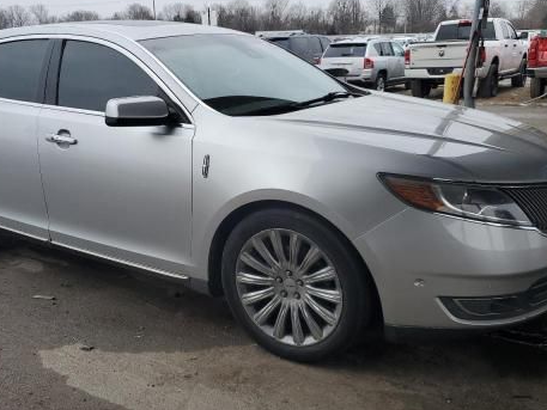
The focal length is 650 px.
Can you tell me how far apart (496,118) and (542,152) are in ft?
2.16

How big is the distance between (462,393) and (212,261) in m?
1.38

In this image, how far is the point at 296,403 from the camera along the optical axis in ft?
9.69

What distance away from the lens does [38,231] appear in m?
4.11

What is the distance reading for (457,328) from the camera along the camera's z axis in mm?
2868

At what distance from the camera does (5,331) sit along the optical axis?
3683 mm

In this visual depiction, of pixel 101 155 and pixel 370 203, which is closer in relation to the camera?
pixel 370 203

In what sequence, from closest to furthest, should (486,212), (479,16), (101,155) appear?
(486,212), (101,155), (479,16)

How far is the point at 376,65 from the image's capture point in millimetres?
18024

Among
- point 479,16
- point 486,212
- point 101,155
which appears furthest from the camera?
point 479,16

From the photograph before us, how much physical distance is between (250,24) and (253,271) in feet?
198

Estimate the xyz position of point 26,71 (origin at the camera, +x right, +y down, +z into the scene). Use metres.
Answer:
(-1.62, -0.88, 4.16)

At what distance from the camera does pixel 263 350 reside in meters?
3.42

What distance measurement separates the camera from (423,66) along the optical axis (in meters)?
15.6

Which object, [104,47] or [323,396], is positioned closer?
[323,396]

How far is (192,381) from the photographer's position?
315 cm

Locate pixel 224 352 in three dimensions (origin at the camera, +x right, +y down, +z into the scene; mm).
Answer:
(-263, 787, 3435)

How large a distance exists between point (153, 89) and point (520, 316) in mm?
2176

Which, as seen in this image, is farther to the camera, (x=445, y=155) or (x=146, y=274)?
(x=146, y=274)

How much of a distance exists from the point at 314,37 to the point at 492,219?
20.6m

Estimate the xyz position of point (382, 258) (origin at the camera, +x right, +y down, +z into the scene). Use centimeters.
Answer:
(47, 23, 284)

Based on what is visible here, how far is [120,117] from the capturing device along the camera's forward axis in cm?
327

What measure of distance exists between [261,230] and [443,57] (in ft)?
43.6
